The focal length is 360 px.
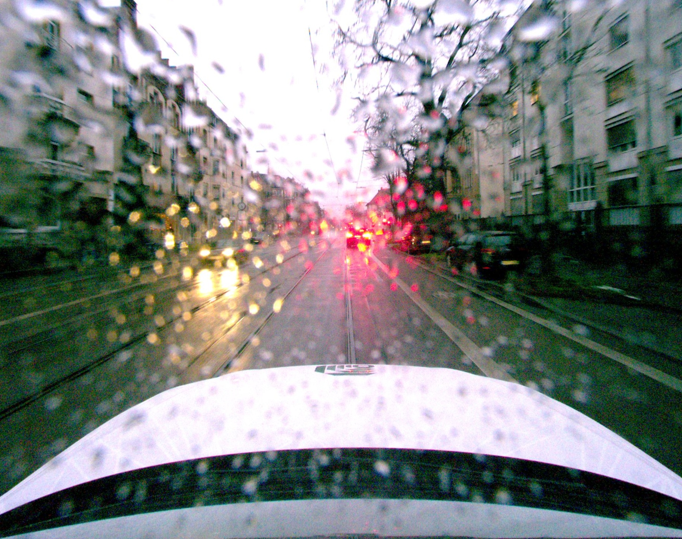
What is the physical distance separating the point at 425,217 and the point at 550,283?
106 feet

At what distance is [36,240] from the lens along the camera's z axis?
19140mm

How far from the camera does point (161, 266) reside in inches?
695

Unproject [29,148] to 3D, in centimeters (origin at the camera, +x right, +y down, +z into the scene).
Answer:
(-1662, -638, 1865)

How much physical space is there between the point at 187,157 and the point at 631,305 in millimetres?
41427

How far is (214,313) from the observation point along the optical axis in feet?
23.3

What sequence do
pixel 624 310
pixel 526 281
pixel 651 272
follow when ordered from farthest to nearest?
pixel 651 272, pixel 526 281, pixel 624 310

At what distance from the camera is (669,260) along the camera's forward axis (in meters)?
10.5

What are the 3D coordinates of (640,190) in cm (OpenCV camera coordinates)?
(1501, -391, 1799)

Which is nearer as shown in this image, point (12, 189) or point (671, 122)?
point (12, 189)

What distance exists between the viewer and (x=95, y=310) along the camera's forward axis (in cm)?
754

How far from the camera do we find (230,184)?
2109 inches

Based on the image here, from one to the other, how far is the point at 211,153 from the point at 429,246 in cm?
3445

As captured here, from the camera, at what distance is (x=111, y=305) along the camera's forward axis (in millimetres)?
7871

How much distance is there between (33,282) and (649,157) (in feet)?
84.2

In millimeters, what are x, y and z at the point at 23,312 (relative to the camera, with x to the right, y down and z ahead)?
(-6501, 846, 7544)

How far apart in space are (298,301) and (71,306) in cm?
500

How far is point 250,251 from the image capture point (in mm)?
19863

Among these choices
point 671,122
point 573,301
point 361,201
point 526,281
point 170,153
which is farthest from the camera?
point 361,201

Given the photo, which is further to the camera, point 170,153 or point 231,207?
point 231,207

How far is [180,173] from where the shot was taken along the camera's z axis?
37083 mm

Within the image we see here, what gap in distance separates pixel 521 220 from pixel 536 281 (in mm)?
10983

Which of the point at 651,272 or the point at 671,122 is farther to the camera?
the point at 671,122
